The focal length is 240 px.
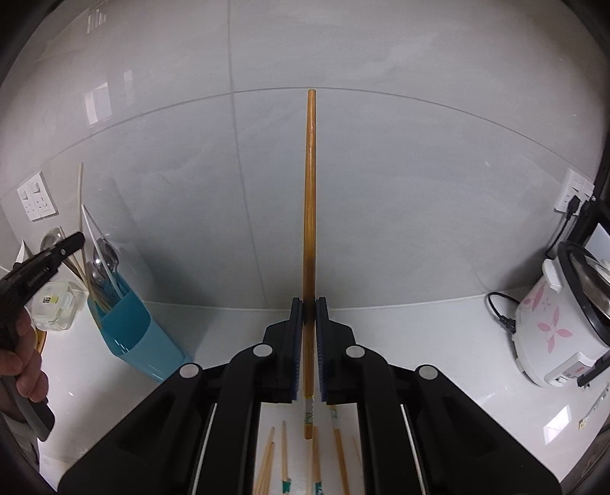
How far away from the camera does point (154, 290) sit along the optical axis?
0.364 metres

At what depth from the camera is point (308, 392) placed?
5.13 inches

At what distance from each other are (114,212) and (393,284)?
1.450ft

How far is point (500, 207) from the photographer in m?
0.255

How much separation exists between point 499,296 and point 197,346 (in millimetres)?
625

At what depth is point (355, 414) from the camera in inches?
10.47

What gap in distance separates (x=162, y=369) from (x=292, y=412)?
193 millimetres

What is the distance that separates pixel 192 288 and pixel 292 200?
0.782 feet

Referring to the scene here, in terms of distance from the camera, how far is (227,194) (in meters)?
0.243

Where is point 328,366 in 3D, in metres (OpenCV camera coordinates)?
(0.006, 0.042, 0.075)

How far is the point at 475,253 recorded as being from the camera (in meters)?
0.318

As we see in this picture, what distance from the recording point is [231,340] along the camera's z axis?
35.0 cm

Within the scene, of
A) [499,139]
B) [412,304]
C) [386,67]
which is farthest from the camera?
[412,304]

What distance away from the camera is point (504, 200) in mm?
247

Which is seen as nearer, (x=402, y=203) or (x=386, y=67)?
(x=386, y=67)

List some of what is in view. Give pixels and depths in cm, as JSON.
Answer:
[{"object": "brown chopstick", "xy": [310, 190], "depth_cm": 12.5}]

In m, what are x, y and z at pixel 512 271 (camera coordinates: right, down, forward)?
(0.428, 0.049, 0.361)

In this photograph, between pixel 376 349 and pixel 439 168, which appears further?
pixel 376 349
